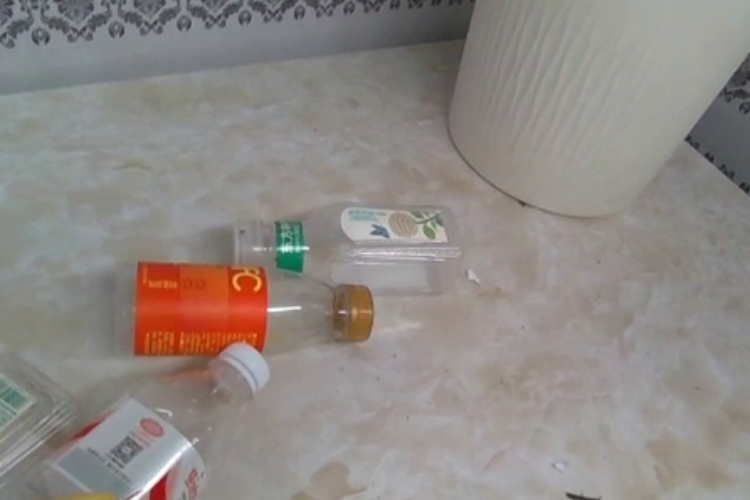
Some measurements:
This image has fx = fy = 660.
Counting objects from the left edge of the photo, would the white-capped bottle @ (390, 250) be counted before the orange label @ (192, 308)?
No.

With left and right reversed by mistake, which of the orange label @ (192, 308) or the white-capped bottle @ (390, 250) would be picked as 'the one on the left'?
The white-capped bottle.

